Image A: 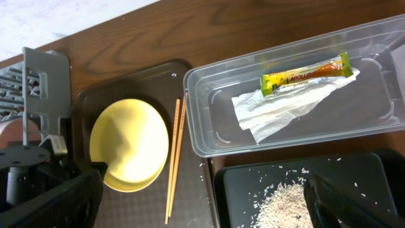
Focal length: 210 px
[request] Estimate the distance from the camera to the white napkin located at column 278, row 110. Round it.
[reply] 34 centimeters.
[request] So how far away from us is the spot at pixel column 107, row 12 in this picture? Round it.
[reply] 47 centimeters.
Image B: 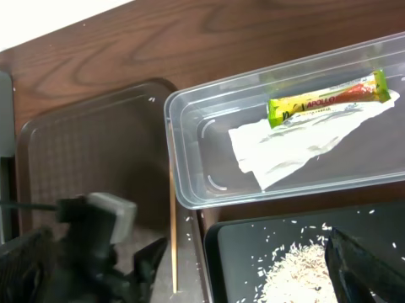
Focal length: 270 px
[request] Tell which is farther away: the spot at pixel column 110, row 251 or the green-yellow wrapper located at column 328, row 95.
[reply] The green-yellow wrapper located at column 328, row 95.
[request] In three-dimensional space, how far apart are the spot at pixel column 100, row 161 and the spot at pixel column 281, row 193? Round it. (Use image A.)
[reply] 37 centimeters.
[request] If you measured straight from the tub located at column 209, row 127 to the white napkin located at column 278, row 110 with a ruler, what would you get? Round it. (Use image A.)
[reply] 13 centimeters.
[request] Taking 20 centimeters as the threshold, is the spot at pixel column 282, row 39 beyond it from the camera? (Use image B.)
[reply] Yes.
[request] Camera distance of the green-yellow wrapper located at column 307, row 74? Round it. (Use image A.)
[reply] 33 centimeters.
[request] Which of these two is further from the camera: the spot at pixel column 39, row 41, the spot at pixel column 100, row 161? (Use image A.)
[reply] The spot at pixel column 39, row 41.
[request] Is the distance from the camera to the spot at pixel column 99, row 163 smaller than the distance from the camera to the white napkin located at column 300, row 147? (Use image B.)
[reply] No.
